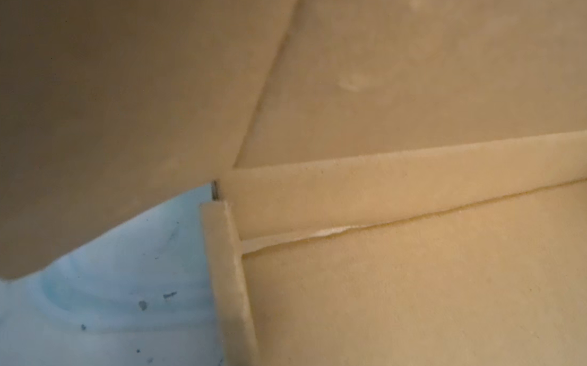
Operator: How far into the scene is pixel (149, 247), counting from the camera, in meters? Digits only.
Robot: 0.156
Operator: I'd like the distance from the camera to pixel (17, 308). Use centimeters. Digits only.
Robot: 14.2
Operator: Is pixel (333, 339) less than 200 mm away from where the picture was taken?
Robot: Yes
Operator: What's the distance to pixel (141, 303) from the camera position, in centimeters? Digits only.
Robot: 14.7
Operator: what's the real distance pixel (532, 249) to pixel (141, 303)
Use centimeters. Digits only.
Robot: 20.7
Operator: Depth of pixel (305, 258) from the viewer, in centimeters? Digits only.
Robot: 16.3
